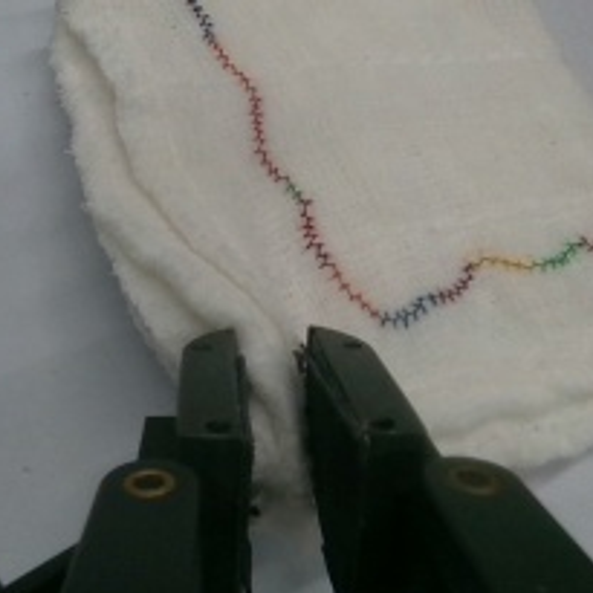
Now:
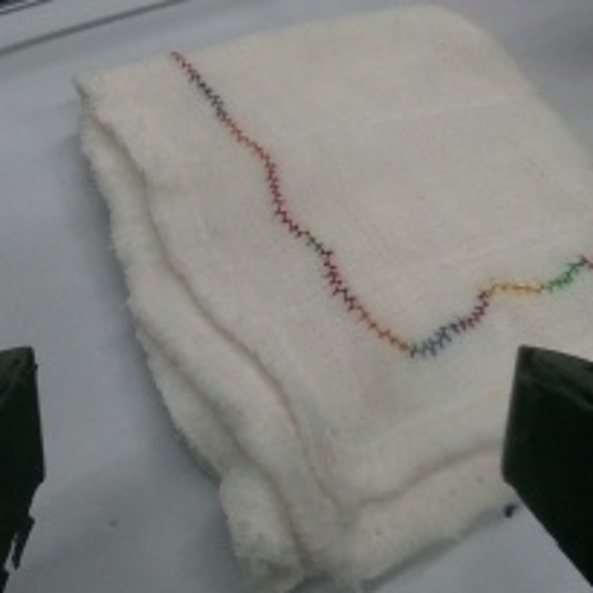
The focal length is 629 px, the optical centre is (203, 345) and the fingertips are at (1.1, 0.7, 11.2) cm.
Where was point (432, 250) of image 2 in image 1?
[421, 211]
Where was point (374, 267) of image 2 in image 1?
[355, 223]
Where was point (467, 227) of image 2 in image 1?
[462, 190]
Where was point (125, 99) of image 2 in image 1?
[104, 7]
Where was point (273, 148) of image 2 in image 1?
[261, 80]
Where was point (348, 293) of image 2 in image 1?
[322, 249]
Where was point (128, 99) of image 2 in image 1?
[107, 8]
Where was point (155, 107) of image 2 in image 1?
[136, 19]
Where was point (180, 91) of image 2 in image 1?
[166, 5]
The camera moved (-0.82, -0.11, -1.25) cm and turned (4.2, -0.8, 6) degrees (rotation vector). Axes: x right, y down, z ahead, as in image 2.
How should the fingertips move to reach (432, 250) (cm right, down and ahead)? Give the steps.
Same point in image 1: (421, 211)
Lens distortion: small
Without the rotation = (421, 211) rotated by (-4.2, 0.8, -6) degrees = (415, 236)
Parallax in x = 415 - 432 = -17 px
Pixels from centre = 415 - 203 = 212 px
Depth = (focal length * move right - pixels from centre * move ahead) / parallax = (629 * (-0.82) - 212 * (-1.25)) / (-17) = (-515.78 - (-265)) / (-17) = -250.78 / (-17) = 14.8 cm
Right of the camera = (x - centre x) * depth / focal length = (432 - 203) * 14.8 / 629 = 5.4 cm
Down from the camera = (y - centre y) * depth / focal length = (250 - 345) * 14.8 / 629 = -2.2 cm
From the fingertips = (right, down, depth) - fingertips = (5.4, -2.2, 14.8) - (1.1, 0.7, 11.2) = (4.3, -2.9, 3.6) cm
Would the fingertips close on that exact spot? no
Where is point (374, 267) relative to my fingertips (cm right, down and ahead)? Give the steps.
Same point in image 1: (355, 223)
Lens distortion: small
Without the rotation = (355, 223) rotated by (-4.2, 0.8, -6) degrees = (351, 254)
Parallax in x = 351 - 374 = -23 px
Pixels from centre = 351 - 203 = 148 px
Depth = (focal length * move right - pixels from centre * move ahead) / parallax = (629 * (-0.82) - 148 * (-1.25)) / (-23) = (-515.78 - (-185)) / (-23) = -330.78 / (-23) = 14.4 cm
Right of the camera = (x - centre x) * depth / focal length = (374 - 203) * 14.4 / 629 = 3.9 cm
Down from the camera = (y - centre y) * depth / focal length = (267 - 345) * 14.4 / 629 = -1.8 cm
From the fingertips = (right, down, depth) - fingertips = (3.9, -1.8, 14.4) - (1.1, 0.7, 11.2) = (2.8, -2.5, 3.2) cm
Would the fingertips close on that exact spot? no
